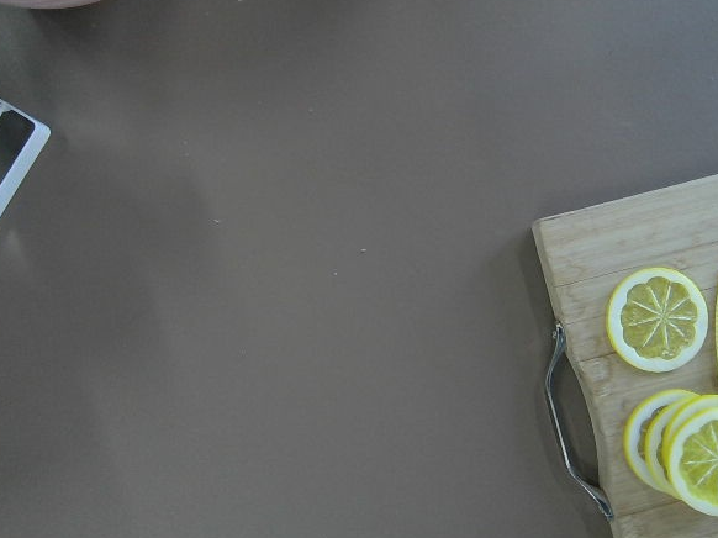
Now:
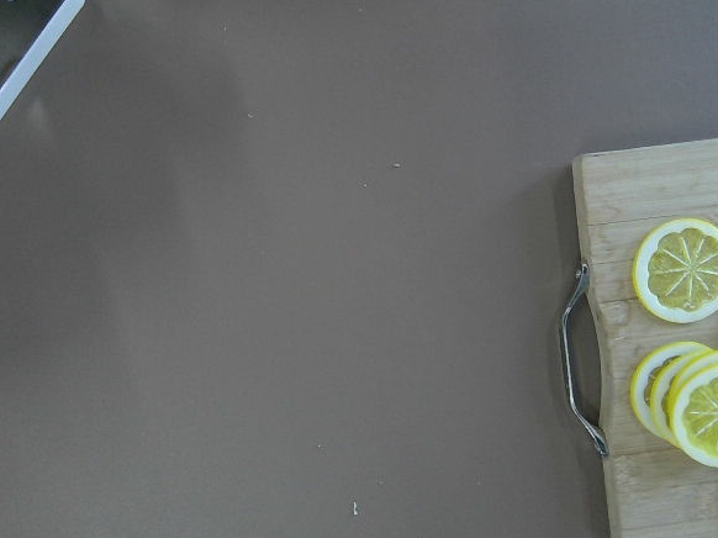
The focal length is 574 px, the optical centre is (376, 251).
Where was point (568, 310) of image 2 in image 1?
[550, 372]
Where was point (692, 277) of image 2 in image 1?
[666, 324]
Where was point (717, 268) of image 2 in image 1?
[689, 313]
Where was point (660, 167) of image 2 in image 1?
[616, 221]
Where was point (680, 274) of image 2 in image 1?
[653, 323]
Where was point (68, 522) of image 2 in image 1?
out of view
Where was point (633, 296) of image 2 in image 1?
[611, 351]
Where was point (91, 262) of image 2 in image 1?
[75, 382]
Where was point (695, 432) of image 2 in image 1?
[695, 482]
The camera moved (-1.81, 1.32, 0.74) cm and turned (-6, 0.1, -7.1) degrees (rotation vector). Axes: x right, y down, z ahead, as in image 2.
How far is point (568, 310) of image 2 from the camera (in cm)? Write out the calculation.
In image 1: (550, 372)
Lens distortion: small
Without the rotation = (550, 372) rotated by (6, -0.1, 7.1) degrees = (533, 330)
Parallax in x = 533 − 568 = -35 px
Pixels from centre = 533 − 376 = 157 px
Depth = (focal length × move right − pixels from centre × move ahead) ÷ parallax = (574 × (-1.81) − 157 × 0.74) ÷ (-35) = (-1038.94 − 116.18) ÷ (-35) = -1155.12 ÷ (-35) = 33.0 cm
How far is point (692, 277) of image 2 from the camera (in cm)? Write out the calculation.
In image 1: (666, 324)
Lens distortion: small
Without the rotation = (666, 324) rotated by (6, -0.1, 7.1) degrees = (654, 298)
Parallax in x = 654 − 692 = -38 px
Pixels from centre = 654 − 376 = 278 px
Depth = (focal length × move right − pixels from centre × move ahead) ÷ parallax = (574 × (-1.81) − 278 × 0.74) ÷ (-38) = (-1038.94 − 205.72) ÷ (-38) = -1244.66 ÷ (-38) = 32.8 cm
